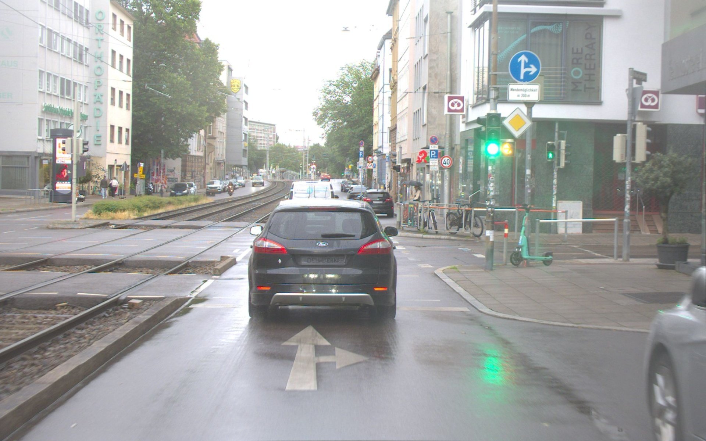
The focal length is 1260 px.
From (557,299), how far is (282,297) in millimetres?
5515

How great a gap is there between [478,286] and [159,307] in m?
6.23

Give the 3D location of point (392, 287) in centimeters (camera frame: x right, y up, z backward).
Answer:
(47, -81, -1432)

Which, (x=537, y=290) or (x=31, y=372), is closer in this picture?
(x=31, y=372)

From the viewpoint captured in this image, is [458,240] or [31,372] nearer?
[31,372]

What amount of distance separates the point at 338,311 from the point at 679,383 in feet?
24.2

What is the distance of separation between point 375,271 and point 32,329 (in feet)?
14.8

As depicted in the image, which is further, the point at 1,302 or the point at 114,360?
the point at 1,302

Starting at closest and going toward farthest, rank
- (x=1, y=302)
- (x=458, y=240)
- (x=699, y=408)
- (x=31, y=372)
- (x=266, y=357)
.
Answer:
(x=699, y=408)
(x=31, y=372)
(x=266, y=357)
(x=1, y=302)
(x=458, y=240)

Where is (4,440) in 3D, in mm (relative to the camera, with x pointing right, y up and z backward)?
(-2087, -1342, -7592)

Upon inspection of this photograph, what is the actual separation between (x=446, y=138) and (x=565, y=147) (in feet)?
58.5

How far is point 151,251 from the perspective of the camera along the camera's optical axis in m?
30.5

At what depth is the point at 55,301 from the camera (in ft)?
59.0

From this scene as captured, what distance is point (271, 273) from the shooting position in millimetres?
14266

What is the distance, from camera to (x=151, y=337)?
13356 millimetres

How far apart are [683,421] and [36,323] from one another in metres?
10.9

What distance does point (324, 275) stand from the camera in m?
14.1

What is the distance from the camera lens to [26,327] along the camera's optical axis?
15.7 m

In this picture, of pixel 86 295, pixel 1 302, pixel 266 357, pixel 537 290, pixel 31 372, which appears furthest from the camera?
pixel 537 290

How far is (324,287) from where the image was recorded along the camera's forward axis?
14142 millimetres

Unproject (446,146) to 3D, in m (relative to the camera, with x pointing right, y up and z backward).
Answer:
(4.52, 3.24, -59.13)

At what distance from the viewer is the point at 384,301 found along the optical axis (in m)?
14.2

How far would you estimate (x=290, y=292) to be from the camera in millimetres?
14109
